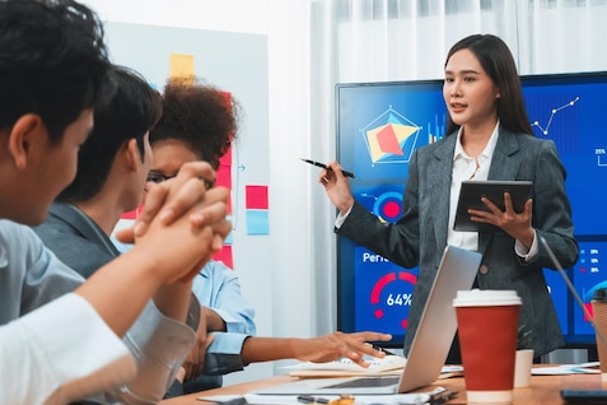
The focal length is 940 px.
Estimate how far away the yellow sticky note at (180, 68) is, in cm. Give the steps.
Endpoints: (181, 53), (181, 82)
True span ≈ 11.2 cm
Apparent span = 82 - 53 = 29 px
Depth = focal length * true span / apparent span = 940 * 11.2 / 29 = 363.0 cm
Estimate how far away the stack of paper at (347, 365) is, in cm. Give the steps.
Endpoints: (290, 370), (405, 363)
True span ≈ 22.8 cm
Apparent span = sqrt((405 - 290)^2 + (370 - 363)^2) = 115 px
Depth = focal length * true span / apparent span = 940 * 22.8 / 115 = 186.4 cm
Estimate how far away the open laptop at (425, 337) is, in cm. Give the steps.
Endpoints: (290, 394), (473, 251)
True span ≈ 32.6 cm
Apparent span = sqrt((473 - 290)^2 + (394 - 251)^2) = 232 px
Depth = focal length * true span / apparent span = 940 * 32.6 / 232 = 132.1 cm
